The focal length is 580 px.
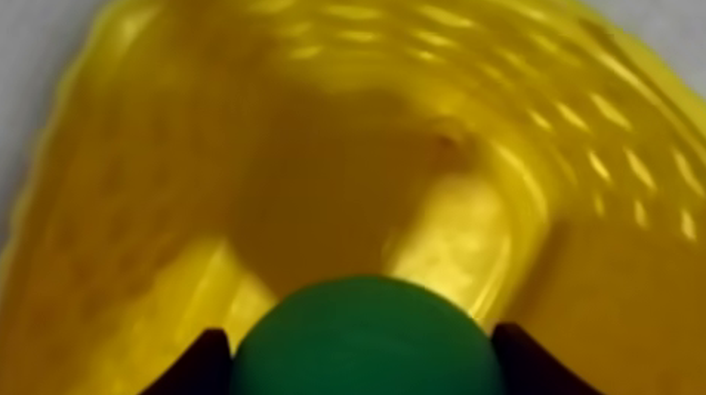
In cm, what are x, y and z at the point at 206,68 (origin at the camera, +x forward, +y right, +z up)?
(17.3, -4.6, 4.1)

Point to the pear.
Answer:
(367, 385)

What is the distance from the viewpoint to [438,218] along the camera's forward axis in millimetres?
227

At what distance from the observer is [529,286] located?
0.225 meters

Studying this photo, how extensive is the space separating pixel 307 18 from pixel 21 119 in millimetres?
153

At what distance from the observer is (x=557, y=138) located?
0.192 meters

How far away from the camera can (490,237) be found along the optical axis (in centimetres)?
22.8

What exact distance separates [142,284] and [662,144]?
0.180 m

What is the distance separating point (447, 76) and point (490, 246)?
0.236ft

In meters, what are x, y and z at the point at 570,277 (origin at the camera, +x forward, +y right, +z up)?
(0.209, 0.084, -0.030)

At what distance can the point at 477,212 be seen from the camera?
227mm

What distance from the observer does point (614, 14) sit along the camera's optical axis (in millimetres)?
230

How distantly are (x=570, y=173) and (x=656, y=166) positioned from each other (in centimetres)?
5.3

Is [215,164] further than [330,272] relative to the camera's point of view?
No

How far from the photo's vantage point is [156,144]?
17.4cm

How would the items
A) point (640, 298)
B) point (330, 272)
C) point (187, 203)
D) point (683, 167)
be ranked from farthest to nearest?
point (330, 272) → point (187, 203) → point (640, 298) → point (683, 167)

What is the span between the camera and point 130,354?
8.06 inches

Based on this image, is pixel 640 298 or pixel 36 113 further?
pixel 36 113
